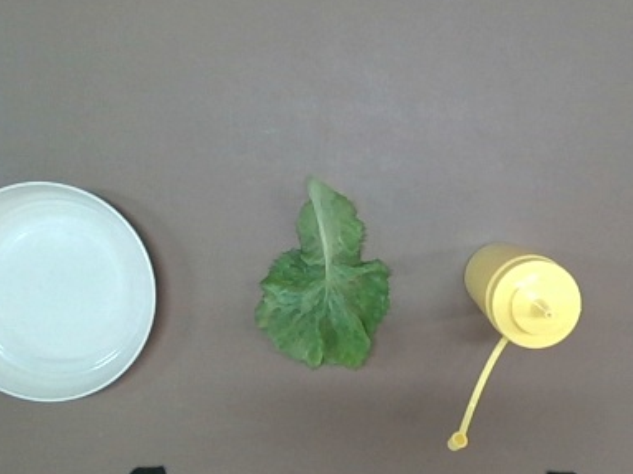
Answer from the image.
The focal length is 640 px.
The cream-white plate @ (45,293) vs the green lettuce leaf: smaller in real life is the green lettuce leaf.
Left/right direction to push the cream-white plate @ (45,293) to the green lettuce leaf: right.
